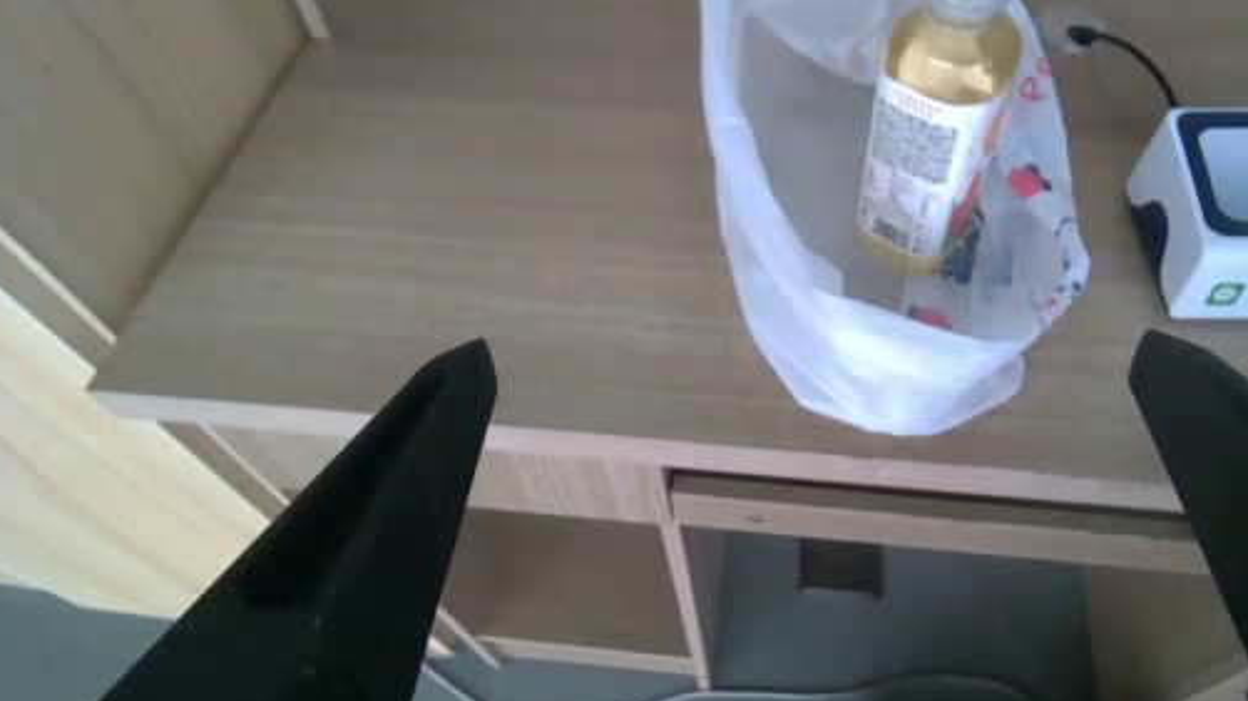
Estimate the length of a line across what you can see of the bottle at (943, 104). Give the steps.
Physical size ~ 6.2 cm
Edge pixels: (879, 88), (1000, 118)
Size in the image = sqrt((1000 - 879)**2 + (118 - 88)**2) = 125 px
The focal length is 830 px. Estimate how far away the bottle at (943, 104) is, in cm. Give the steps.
Distance from the camera = focal length * physical size / size in the image = 830 * 6.2 / 125 = 41.2 cm
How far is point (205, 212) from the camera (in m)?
0.53
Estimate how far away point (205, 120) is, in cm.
54.3
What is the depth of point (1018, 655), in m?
1.09
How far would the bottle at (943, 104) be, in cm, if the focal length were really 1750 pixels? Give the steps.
Distance from the camera = focal length * physical size / size in the image = 1750 * 6.2 / 125 = 86.8 cm
